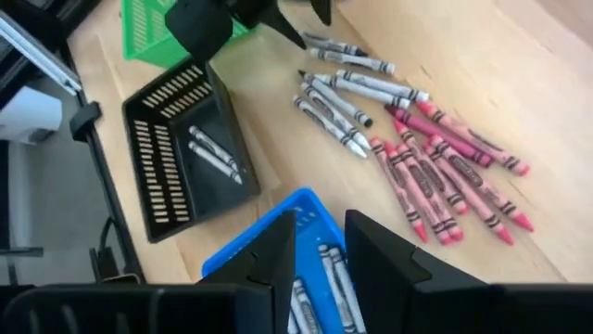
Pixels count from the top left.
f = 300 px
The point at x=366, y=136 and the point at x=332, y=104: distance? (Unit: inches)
2

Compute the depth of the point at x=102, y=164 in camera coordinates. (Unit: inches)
15

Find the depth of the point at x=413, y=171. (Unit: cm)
24

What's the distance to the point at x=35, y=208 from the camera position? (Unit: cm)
180

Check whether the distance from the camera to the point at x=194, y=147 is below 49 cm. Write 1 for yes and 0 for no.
1

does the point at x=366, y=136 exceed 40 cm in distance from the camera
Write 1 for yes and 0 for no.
0

